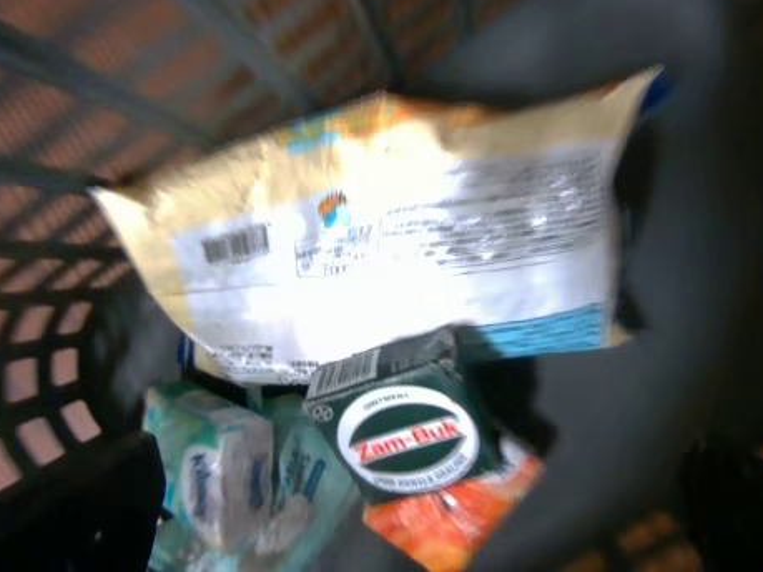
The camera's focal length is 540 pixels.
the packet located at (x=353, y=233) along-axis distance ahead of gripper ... 12.4 centimetres
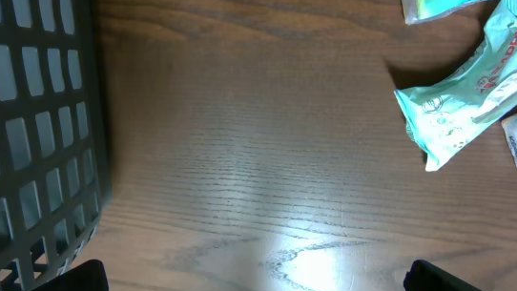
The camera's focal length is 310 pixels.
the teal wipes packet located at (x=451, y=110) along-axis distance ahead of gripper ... 14.2 centimetres
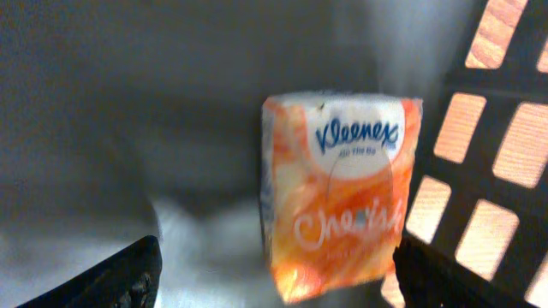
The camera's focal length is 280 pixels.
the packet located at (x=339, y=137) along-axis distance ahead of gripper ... 1.0 centimetres
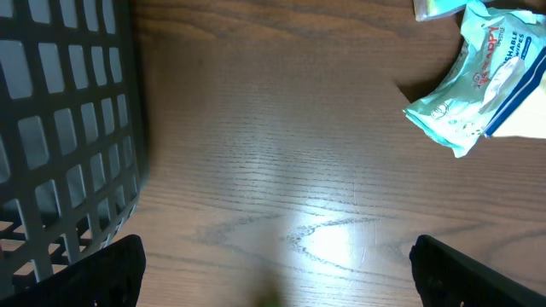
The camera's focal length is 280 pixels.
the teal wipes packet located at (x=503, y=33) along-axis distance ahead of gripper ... 14.5 centimetres
